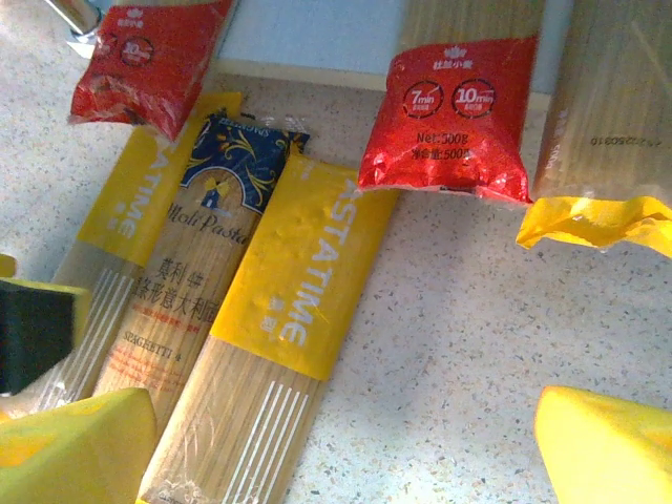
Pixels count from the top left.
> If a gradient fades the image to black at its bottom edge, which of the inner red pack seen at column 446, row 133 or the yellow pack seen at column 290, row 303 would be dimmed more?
the yellow pack
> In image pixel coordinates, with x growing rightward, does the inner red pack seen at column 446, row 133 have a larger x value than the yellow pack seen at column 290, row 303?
yes
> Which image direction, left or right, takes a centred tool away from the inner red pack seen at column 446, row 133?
left
